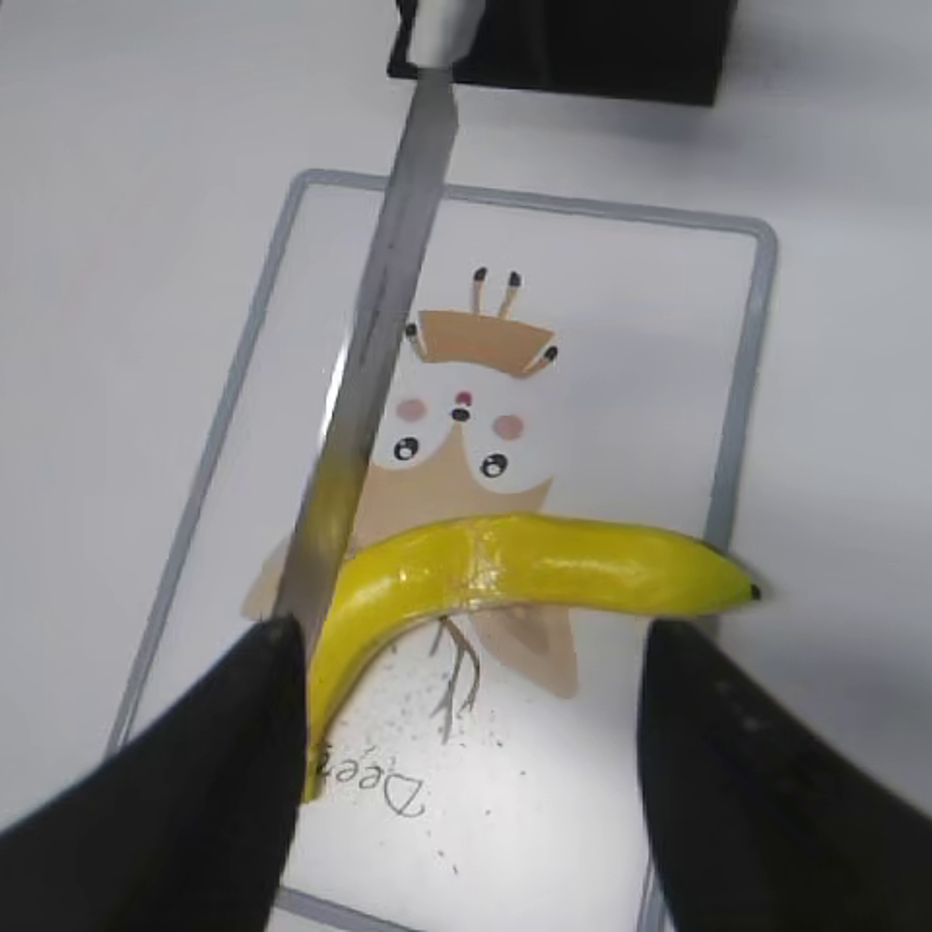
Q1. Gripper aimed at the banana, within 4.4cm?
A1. No

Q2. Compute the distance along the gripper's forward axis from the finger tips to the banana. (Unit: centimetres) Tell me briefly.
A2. That'd be 20.9cm.

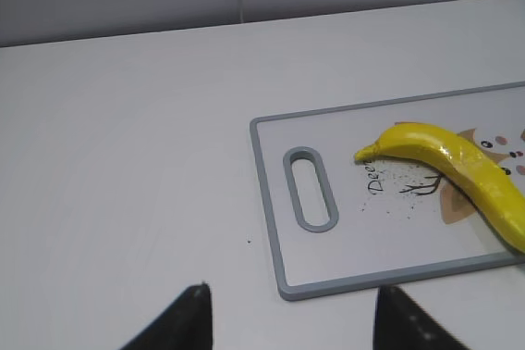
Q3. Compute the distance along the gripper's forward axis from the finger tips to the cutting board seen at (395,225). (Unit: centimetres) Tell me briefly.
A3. That'd be 27.8cm.

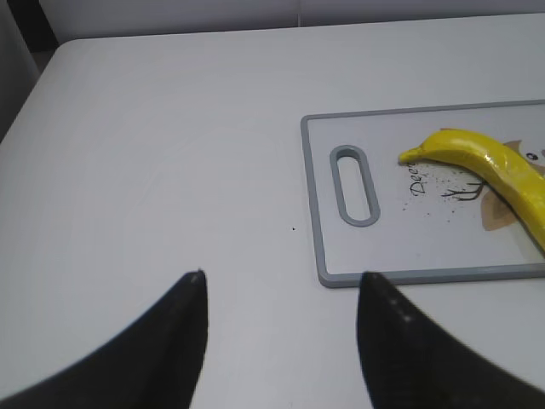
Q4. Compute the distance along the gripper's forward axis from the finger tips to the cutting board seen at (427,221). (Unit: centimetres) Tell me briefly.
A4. That'd be 26.7cm.

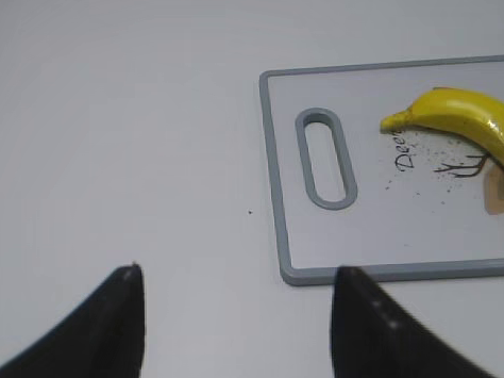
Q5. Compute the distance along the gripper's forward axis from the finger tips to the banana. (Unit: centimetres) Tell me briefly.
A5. That'd be 31.1cm.

